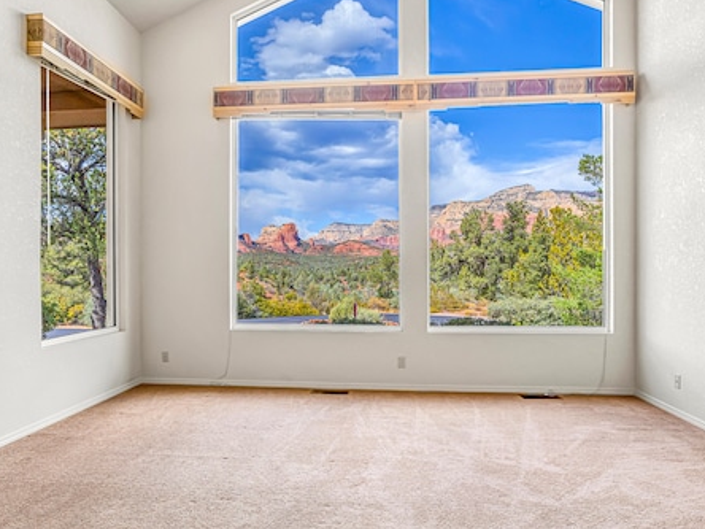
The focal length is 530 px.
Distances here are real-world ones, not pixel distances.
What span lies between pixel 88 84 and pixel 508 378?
4.40 metres

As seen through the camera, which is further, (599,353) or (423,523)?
(599,353)

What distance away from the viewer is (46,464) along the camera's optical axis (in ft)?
9.48

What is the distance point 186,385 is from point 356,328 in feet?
5.73

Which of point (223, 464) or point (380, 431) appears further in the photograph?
point (380, 431)

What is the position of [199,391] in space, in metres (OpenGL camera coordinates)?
(-1.42, -1.18, -4.80)

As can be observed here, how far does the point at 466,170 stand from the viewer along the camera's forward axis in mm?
5132

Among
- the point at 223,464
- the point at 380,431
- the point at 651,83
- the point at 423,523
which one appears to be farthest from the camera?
the point at 651,83

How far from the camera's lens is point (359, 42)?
5234mm

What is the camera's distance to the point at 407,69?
16.8 ft

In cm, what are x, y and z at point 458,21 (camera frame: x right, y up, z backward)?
(100, 229, -516)

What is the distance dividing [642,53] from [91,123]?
190 inches

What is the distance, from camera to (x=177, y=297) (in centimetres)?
511

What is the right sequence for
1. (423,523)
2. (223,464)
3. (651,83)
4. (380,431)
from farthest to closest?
(651,83)
(380,431)
(223,464)
(423,523)

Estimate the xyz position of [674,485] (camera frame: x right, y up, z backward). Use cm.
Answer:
(165, -114, -271)

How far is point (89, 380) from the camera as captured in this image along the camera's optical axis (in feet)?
13.9

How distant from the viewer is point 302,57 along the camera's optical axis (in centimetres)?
525

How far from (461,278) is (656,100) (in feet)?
7.12

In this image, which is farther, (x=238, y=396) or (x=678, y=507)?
(x=238, y=396)

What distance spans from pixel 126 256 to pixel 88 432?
6.14ft

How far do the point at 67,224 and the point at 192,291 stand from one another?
4.36 feet

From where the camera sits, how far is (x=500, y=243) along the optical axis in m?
5.09

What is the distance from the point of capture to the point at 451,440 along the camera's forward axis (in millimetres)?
3434
